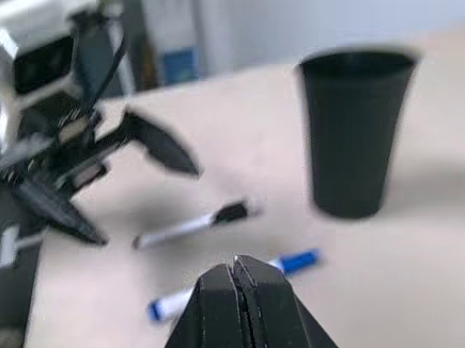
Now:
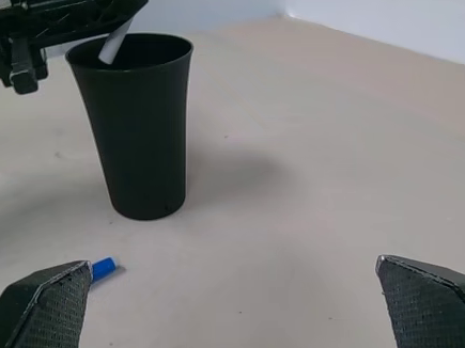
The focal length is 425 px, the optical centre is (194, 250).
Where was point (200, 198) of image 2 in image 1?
[398, 205]
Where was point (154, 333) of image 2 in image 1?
[354, 320]
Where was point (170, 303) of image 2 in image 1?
[369, 296]
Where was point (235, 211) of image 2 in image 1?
[436, 221]
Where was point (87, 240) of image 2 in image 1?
[288, 233]
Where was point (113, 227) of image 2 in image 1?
[312, 224]
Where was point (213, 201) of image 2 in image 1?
[411, 208]
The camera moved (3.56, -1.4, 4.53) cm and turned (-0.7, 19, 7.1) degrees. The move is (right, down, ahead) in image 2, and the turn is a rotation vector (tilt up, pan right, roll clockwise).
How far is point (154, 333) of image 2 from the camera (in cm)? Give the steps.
In image 1: (354, 320)
Lens distortion: small
Corrected for the turn = (354, 320) rotated by (0.7, -19, -7.1) degrees = (213, 300)
Parallax in x = 213 - 154 = 59 px
Pixels from centre = 213 - 194 = 19 px
Depth = (focal length * move right - pixels from centre * move ahead) / parallax = (425 * 3.56 - 19 * 4.53) / 59 = (1513 - 86.07) / 59 = 1426.93 / 59 = 24.2 cm
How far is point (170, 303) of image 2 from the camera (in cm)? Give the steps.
In image 1: (369, 296)
Lens distortion: small
Corrected for the turn = (369, 296) rotated by (0.7, -19, -7.1) degrees = (223, 276)
Parallax in x = 223 - 170 = 53 px
Pixels from centre = 223 - 194 = 29 px
Depth = (focal length * move right - pixels from centre * move ahead) / parallax = (425 * 3.56 - 29 * 4.53) / 53 = (1513 - 131.37) / 53 = 1381.63 / 53 = 26.1 cm
